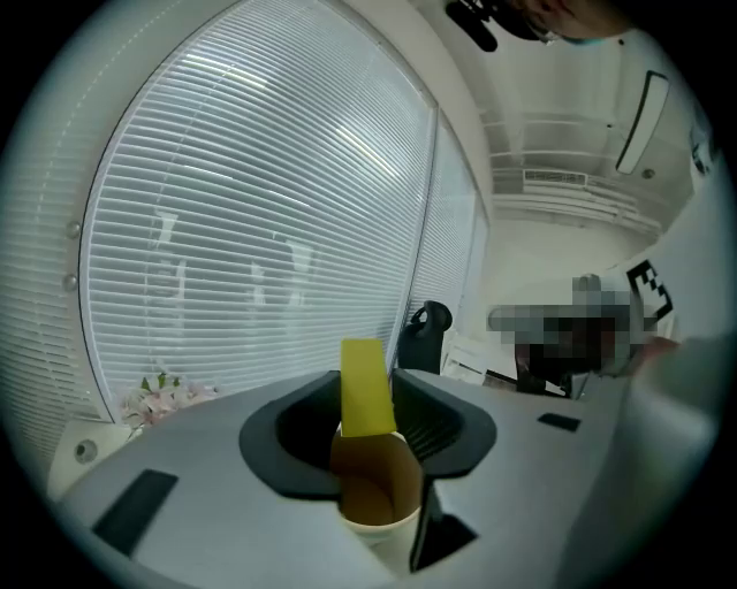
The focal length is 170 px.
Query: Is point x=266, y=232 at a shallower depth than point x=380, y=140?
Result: yes
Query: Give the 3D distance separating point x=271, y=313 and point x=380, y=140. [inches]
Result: 27.8 inches
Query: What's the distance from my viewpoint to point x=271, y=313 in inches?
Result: 16.2 inches
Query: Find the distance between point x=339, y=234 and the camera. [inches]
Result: 20.2 inches
